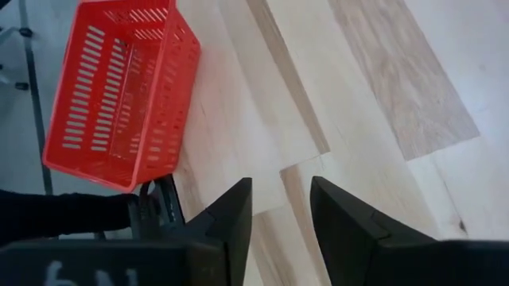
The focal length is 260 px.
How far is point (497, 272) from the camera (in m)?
0.034
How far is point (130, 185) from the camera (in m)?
0.201
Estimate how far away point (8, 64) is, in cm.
150.0
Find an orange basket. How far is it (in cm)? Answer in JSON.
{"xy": [114, 141], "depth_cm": 27.7}
